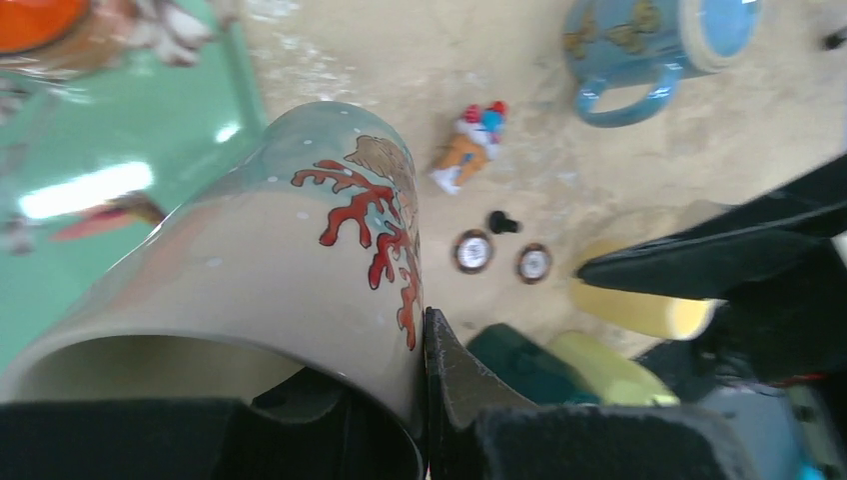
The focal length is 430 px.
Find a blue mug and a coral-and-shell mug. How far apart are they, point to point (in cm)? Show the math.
Blue mug: pixel (649, 40), depth ≈ 30.2 cm
Coral-and-shell mug: pixel (300, 260), depth ≈ 9.3 cm
Offset in the image plane ≈ 23.6 cm
Depth offset = 30.2 - 9.3 = 20.9 cm
Distance = √(offset in the image plane² + depth offset²) = √(23.6² + 20.9²) = 31.5 cm
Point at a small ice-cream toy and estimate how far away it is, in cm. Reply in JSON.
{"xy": [469, 145], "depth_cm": 31.5}
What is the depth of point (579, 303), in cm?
43.1
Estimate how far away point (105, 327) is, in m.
0.075
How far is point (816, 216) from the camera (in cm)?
14.2
